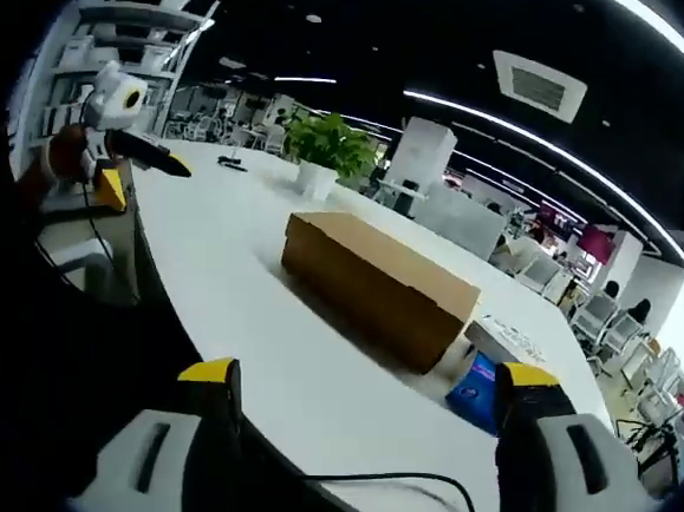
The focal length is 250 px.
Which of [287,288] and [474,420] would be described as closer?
[474,420]

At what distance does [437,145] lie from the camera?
465.2cm

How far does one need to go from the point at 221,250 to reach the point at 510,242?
2.715 m

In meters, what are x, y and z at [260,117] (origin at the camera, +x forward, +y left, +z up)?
(5.010, 1.976, 3.260)

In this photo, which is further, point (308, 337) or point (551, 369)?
point (551, 369)

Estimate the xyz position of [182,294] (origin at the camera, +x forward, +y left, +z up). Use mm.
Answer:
(269, 205, -49)

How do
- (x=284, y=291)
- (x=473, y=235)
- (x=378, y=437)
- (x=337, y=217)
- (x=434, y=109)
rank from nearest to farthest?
(x=378, y=437) → (x=284, y=291) → (x=337, y=217) → (x=473, y=235) → (x=434, y=109)

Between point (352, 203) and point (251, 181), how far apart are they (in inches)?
18.38

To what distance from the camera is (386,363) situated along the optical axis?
0.293m

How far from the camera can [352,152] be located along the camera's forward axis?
0.865m

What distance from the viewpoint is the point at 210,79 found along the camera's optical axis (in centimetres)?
390.5

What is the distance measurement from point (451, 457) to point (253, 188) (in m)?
0.878

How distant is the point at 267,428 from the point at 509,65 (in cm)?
295.1

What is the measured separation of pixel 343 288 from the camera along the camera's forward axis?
0.340 meters

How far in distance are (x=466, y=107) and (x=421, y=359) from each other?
4.407 metres

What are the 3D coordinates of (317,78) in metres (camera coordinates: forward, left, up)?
(4.328, 0.595, 3.797)

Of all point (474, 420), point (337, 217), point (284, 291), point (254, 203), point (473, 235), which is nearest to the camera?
point (474, 420)

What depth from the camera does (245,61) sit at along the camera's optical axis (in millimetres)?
3908

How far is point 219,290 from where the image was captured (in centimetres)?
30.5

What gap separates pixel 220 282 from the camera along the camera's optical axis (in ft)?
1.053

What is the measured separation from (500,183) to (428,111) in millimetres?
2321

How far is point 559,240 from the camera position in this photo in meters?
2.407
